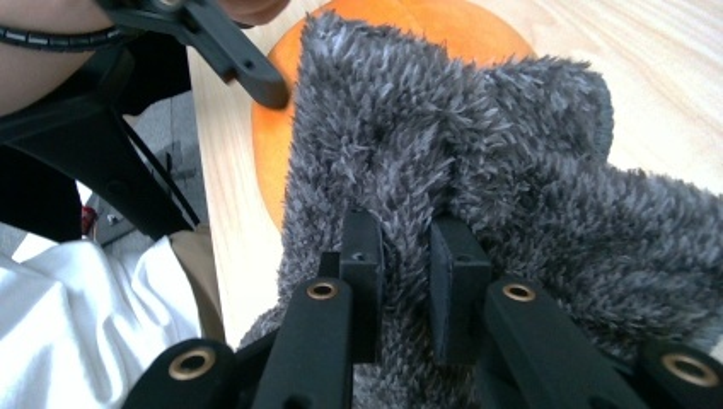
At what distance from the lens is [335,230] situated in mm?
96

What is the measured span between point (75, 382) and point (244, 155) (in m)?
0.183

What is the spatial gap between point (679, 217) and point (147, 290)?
1.143ft

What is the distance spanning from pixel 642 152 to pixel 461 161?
143 mm

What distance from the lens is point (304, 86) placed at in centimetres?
8.9

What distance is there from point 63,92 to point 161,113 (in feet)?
5.055

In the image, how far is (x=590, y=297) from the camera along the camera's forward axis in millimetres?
92

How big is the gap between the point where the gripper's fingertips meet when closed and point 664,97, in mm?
174

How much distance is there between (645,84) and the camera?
0.195 meters

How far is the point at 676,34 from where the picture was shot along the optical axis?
204mm

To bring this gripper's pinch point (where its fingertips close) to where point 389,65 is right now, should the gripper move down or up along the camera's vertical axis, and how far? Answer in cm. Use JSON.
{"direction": "up", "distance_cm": 3.8}

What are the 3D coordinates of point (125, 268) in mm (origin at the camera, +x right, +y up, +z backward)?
(-216, -59, -337)

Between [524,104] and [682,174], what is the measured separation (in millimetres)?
126

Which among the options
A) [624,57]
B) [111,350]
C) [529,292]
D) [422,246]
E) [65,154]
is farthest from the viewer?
[65,154]

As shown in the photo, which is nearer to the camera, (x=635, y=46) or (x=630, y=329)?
(x=630, y=329)

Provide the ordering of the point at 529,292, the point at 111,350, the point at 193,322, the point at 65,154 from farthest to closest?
the point at 65,154
the point at 193,322
the point at 111,350
the point at 529,292

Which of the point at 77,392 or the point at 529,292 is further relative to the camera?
the point at 77,392

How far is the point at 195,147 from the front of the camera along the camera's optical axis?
1456mm

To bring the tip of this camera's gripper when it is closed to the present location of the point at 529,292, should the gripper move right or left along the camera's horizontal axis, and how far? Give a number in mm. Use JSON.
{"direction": "right", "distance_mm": 22}

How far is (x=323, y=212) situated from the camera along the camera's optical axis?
0.316ft

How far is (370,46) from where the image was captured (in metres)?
0.084

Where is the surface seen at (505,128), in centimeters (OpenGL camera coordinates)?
(3.3, 1.7, -8.5)

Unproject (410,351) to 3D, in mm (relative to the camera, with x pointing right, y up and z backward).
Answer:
(12, -36, -90)

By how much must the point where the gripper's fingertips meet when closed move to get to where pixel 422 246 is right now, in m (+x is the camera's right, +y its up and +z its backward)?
(0.006, -0.003, 0.024)

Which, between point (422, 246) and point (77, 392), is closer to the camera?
point (422, 246)

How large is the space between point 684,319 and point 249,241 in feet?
0.648

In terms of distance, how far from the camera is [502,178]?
0.286 feet
